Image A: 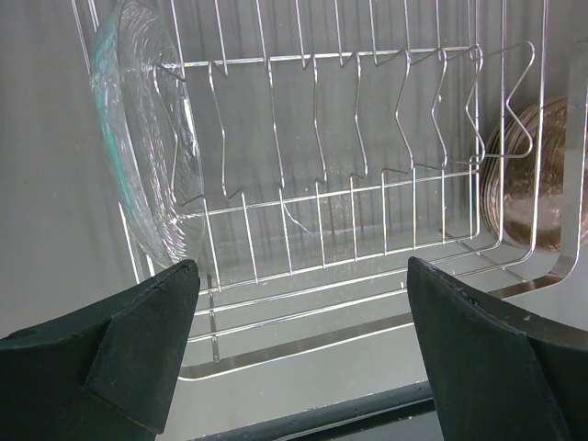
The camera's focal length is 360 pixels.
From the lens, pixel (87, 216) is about 27.6 cm away.
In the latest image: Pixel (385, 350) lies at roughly 37.5 cm from the camera.
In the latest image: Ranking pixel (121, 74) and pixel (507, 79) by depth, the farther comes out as pixel (507, 79).
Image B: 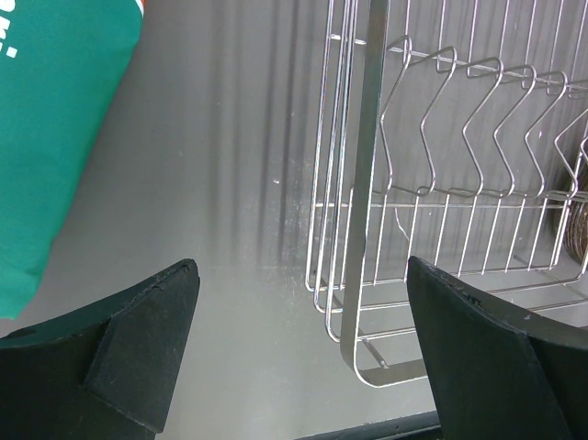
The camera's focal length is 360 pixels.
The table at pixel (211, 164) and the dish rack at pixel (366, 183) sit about 11.8 cm from each other.
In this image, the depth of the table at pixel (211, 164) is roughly 23.9 cm.
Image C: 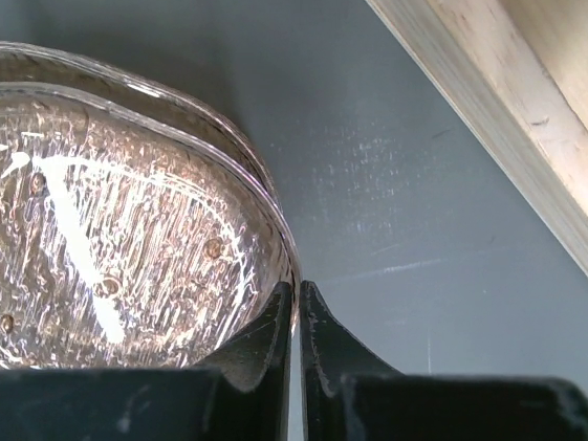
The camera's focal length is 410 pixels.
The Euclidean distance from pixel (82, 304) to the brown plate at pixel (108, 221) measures 3.8 cm.
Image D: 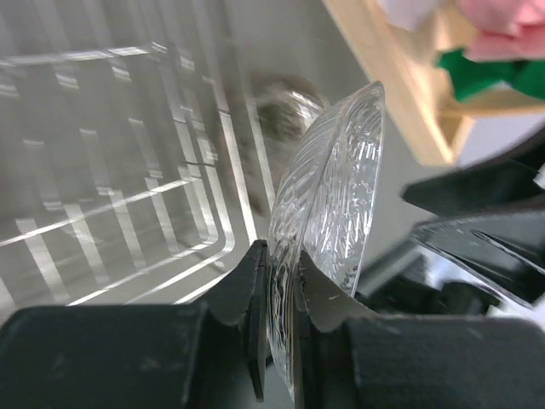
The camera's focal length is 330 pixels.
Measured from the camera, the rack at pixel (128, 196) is 28.9 cm away.
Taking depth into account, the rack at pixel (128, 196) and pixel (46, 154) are 6.7 cm apart.
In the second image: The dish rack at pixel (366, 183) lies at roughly 16.3 cm from the camera.
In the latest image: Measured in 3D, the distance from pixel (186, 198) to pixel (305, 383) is 27.6 cm.
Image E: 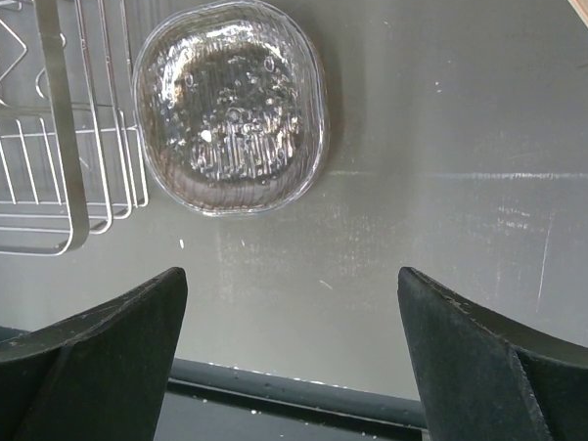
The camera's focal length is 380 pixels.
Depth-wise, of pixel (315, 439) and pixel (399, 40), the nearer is pixel (399, 40).
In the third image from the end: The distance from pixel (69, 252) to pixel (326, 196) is 11.2 cm.
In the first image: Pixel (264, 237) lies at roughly 31.7 cm from the camera.
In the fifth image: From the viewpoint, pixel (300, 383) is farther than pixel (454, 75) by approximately 9.1 cm.
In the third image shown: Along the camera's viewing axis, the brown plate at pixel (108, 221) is 16.2 cm out.
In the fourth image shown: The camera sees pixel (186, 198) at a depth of 32.3 cm.
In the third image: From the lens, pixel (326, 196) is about 19.6 cm away.
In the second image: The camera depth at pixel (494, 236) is 35.7 cm.
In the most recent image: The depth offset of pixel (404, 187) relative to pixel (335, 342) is -4.4 cm.
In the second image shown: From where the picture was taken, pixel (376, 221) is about 29.8 cm away.
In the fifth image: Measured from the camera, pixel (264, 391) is 35.7 cm away.
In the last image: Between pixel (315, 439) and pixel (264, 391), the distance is 6.2 cm.
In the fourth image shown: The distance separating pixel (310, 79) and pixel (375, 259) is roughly 29.8 cm.
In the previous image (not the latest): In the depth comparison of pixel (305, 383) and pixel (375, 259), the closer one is pixel (305, 383).
